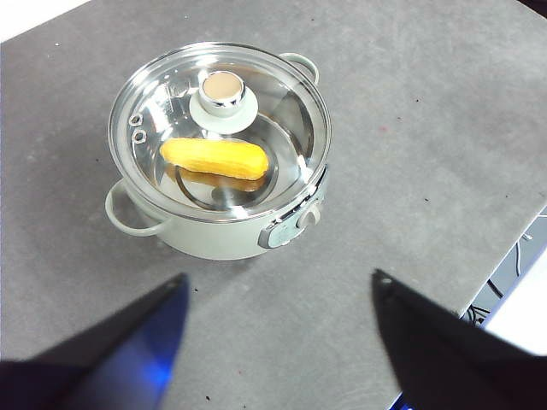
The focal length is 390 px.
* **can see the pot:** Yes
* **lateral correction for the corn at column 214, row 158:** Left by 3.0 inches
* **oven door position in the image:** Oven door not found
